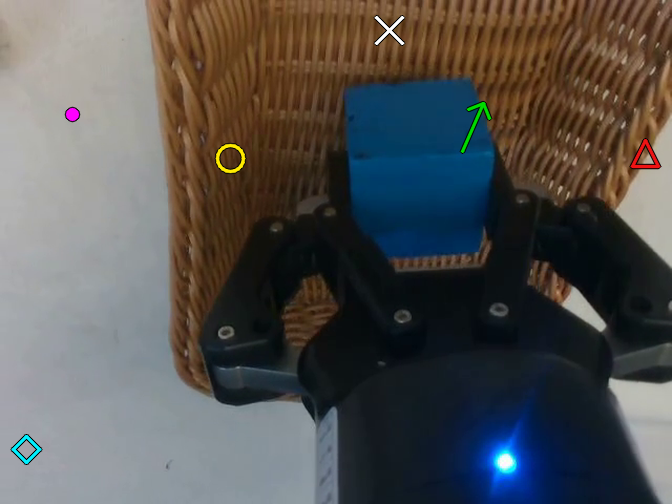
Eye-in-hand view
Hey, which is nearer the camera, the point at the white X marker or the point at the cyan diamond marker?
the point at the white X marker
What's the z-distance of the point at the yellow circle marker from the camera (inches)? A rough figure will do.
11 inches
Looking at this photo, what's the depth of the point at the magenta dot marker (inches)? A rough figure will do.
11 inches
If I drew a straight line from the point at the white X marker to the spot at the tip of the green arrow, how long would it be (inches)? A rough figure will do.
2 inches
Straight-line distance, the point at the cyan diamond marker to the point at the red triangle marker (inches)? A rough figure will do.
19 inches
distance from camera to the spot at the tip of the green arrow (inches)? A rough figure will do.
11 inches
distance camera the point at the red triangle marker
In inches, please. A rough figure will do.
10 inches
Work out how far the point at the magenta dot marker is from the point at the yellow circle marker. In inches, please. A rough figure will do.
3 inches
